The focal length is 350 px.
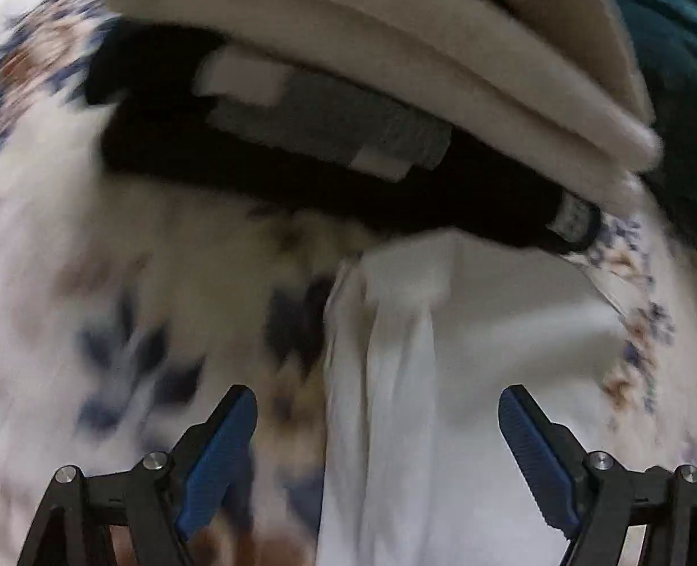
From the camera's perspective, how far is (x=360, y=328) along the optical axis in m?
0.145

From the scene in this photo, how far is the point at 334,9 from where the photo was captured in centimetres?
7.6

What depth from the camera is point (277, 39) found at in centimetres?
8.4

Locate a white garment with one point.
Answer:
(430, 418)

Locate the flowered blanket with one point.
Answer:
[58, 275]

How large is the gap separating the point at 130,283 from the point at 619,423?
301 millimetres

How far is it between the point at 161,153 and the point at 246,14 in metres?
0.074

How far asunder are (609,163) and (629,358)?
6.62 inches

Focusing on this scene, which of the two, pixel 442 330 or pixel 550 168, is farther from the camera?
pixel 442 330

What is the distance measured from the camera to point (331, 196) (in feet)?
0.489

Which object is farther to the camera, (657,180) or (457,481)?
(657,180)

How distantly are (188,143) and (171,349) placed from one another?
0.266 feet

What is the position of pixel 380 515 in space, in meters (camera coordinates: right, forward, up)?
(0.011, 0.122, -0.096)

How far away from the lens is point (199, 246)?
0.450ft

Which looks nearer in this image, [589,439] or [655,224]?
[589,439]

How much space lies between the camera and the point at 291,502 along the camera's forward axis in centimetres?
11.8

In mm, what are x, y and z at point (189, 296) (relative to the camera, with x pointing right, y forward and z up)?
(-63, 129, -5)

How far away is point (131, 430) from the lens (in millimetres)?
104

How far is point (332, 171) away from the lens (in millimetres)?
136
